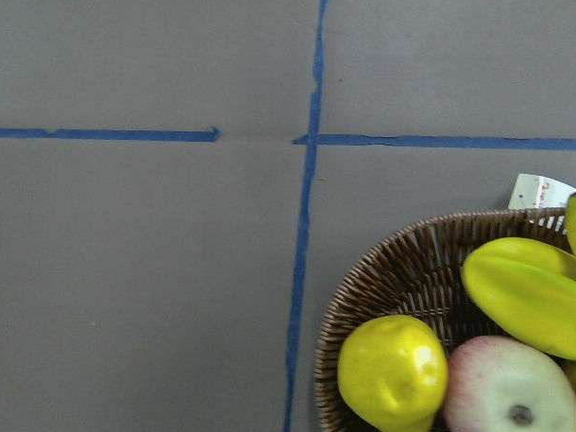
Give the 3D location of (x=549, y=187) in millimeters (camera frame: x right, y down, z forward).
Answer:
(208, -23, 348)

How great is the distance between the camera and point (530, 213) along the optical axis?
308mm

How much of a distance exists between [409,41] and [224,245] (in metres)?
0.25

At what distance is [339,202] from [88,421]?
0.29 metres

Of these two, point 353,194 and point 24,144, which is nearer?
point 353,194

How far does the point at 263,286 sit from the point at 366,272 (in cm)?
9.4

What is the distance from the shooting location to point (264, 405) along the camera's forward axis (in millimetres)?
355

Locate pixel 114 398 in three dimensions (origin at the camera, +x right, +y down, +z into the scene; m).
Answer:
(-0.149, 0.157, 0.375)

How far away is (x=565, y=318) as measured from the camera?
27.2cm

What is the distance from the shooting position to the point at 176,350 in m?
0.38

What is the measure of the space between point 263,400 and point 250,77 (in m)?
0.29

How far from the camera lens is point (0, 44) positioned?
46.8 centimetres

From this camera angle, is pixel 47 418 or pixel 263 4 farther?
pixel 263 4

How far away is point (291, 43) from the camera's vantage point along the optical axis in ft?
1.36

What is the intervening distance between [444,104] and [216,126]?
20.5 cm

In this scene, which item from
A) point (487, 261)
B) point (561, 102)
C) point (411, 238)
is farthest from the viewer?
point (561, 102)

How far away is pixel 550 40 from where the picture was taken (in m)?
0.38

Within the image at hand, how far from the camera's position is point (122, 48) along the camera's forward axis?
17.43 inches

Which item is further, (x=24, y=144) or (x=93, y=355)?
(x=24, y=144)

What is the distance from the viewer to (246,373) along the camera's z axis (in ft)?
1.19

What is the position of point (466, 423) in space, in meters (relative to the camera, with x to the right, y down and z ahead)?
(0.107, 0.123, 0.262)

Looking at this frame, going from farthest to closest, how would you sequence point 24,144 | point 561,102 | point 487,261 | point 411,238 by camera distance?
point 24,144 → point 561,102 → point 411,238 → point 487,261

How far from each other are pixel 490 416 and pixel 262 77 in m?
0.33
